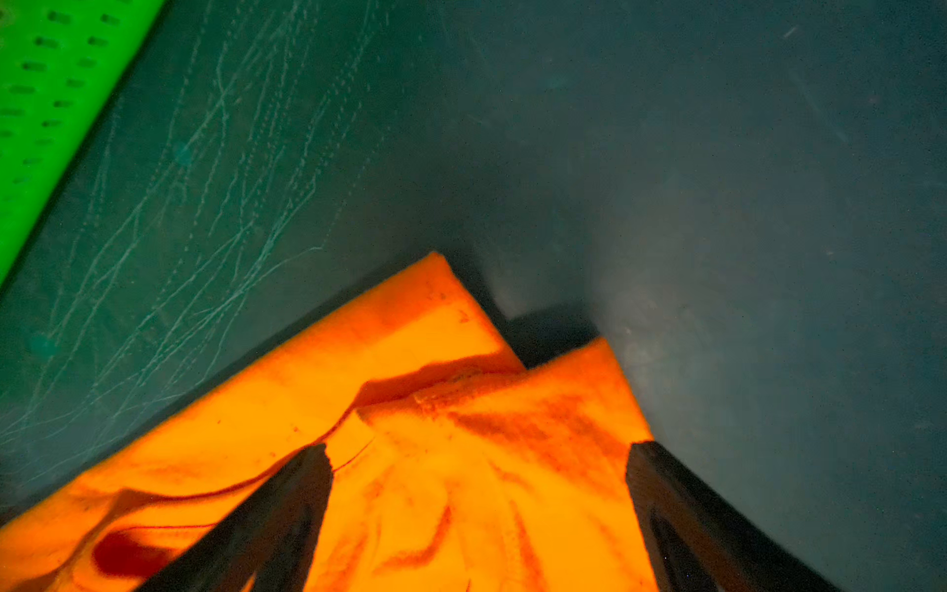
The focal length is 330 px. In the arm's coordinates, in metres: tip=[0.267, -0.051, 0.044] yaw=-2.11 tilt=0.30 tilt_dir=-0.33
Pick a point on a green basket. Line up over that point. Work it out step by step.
Green basket: at (84, 31)
Going straight down, the gripper lands at: (477, 425)
Error right in the picture ≈ -0.127 m
Error up in the picture ≈ 0.123 m
Picture right, in the arm's axes = (cos(yaw), sin(yaw)) = (cos(-2.11), sin(-2.11)) = (-0.513, -0.858)
Picture up, in the arm's axes = (-sin(yaw), cos(yaw)) = (0.858, -0.513)
Move = error right × picture right + error up × picture up = -0.127 × (-0.513, -0.858) + 0.123 × (0.858, -0.513) = (0.171, 0.046) m
New position = tip + move = (0.267, -0.051) + (0.171, 0.046) = (0.438, -0.005) m
Length of the move = √(0.171² + 0.046²) = 0.177 m
Lined up before moving (within 0.02 m)? 0.177 ≥ 0.02, so no
